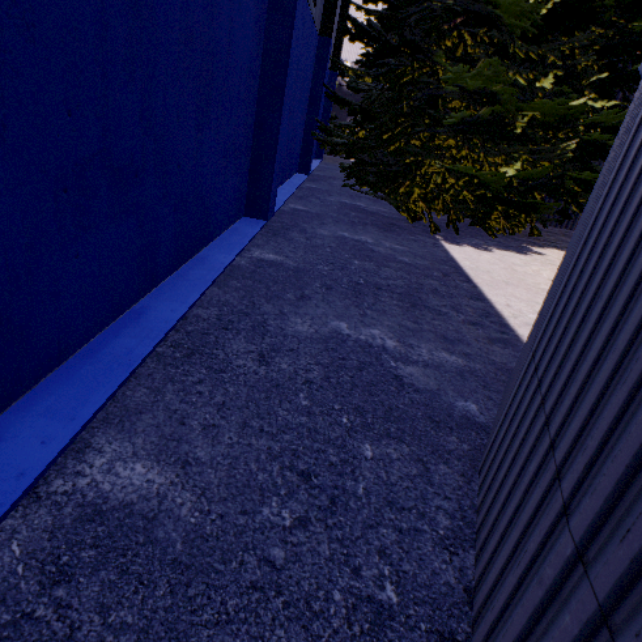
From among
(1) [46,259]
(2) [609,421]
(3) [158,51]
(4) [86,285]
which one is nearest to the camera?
(2) [609,421]

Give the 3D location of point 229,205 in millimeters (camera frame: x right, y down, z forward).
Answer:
(-1636, -2036, 7267)

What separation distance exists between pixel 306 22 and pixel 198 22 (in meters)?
9.45

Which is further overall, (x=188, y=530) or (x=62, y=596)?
(x=188, y=530)

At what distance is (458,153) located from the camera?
10.2 m

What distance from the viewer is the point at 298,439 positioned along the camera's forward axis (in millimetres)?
2969

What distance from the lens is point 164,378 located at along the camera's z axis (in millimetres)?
3286

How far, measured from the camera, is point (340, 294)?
18.7 ft

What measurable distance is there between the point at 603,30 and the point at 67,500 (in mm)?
15744

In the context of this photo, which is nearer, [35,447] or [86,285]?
[35,447]

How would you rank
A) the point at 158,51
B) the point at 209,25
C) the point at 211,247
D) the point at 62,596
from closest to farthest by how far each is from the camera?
the point at 62,596, the point at 158,51, the point at 209,25, the point at 211,247

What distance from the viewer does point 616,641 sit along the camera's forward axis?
1.10 meters

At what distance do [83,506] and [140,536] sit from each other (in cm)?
37

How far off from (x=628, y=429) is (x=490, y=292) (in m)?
6.23

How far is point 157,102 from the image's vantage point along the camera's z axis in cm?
379

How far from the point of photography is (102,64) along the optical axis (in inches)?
112

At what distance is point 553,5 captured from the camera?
30.8 ft

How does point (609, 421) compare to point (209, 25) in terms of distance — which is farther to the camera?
point (209, 25)

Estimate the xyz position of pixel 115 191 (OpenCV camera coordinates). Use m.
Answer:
(-1.71, -1.08, 3.37)

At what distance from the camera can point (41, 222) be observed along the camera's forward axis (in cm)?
255

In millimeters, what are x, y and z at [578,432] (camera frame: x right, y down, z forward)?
(939, 406, 1599)

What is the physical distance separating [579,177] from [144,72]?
11.0 metres

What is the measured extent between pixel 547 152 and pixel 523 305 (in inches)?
268
